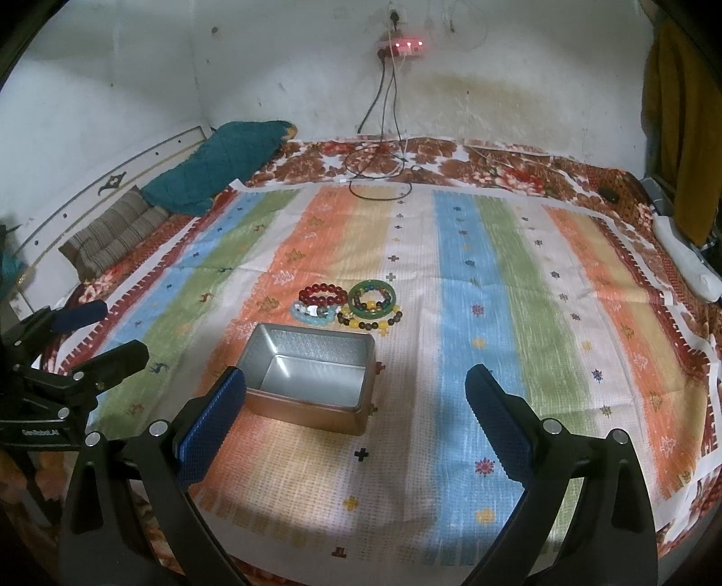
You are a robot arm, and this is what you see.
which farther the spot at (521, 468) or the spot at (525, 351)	The spot at (525, 351)
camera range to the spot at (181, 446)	6 centimetres
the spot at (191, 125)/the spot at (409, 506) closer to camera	The spot at (409, 506)
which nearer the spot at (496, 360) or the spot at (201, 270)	The spot at (496, 360)
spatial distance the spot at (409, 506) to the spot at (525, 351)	26 centimetres
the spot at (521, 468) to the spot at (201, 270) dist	61 centimetres
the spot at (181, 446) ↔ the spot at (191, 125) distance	145 centimetres
